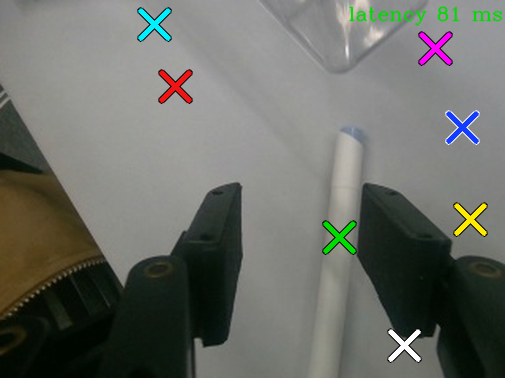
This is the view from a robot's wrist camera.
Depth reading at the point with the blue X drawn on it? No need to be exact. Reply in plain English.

The depth at the point with the blue X drawn on it is 15 cm.

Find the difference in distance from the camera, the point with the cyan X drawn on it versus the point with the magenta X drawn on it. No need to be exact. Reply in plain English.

From the camera, the point with the cyan X drawn on it is more distant than the point with the magenta X drawn on it by 4 cm.

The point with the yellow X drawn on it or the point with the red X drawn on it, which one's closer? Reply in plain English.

Of the two, the point with the red X drawn on it and the point with the yellow X drawn on it, the one nearest the camera is the point with the yellow X drawn on it.

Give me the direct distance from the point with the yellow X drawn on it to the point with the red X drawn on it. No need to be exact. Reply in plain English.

The distance separating the point with the yellow X drawn on it and the point with the red X drawn on it is roughly 16 cm.

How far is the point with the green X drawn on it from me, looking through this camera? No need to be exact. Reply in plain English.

From the viewpoint of this photo, the point with the green X drawn on it is 15 cm away.

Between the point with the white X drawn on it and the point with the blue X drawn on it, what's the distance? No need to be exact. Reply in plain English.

Measured in 3D, the distance from the point with the white X drawn on it to the point with the blue X drawn on it is 10 cm.

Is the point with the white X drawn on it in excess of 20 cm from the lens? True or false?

false

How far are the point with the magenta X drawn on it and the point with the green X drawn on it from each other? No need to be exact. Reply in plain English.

The direct distance between the point with the magenta X drawn on it and the point with the green X drawn on it works out to 10 cm.

